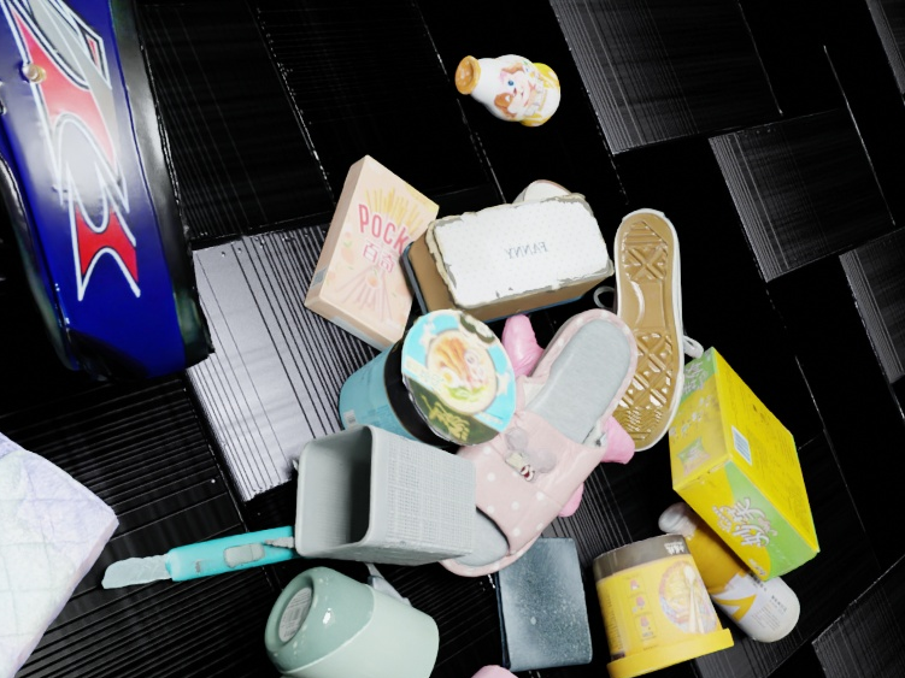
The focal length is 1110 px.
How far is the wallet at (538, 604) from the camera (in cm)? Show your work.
Edge pixels: (539, 537), (555, 668)
Actual size ≈ 12.0 cm
Apparent size = √((555 − 539)² + (668 − 537)²) = 132 px
Depth = focal length × actual size ÷ apparent size = 1110 × 12.0 ÷ 132 = 100.9 cm
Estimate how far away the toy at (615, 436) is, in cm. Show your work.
Edge pixels: (507, 319), (573, 515)
Actual size ≈ 19.4 cm
Apparent size = √((573 − 507)² + (515 − 319)²) = 207 px
Depth = focal length × actual size ÷ apparent size = 1110 × 19.4 ÷ 207 = 104.0 cm
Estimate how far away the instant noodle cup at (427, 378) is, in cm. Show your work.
Edge pixels: (339, 393), (516, 392)
Actual size ≈ 14.4 cm
Apparent size = √((516 − 339)² + (393 − 392)²) = 177 px
Depth = focal length × actual size ÷ apparent size = 1110 × 14.4 ÷ 177 = 90.3 cm
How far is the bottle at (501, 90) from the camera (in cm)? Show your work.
Edge pixels: (455, 72), (560, 101)
Actual size ≈ 10.9 cm
Apparent size = √((560 − 455)² + (101 − 72)²) = 109 px
Depth = focal length × actual size ÷ apparent size = 1110 × 10.9 ÷ 109 = 111.0 cm
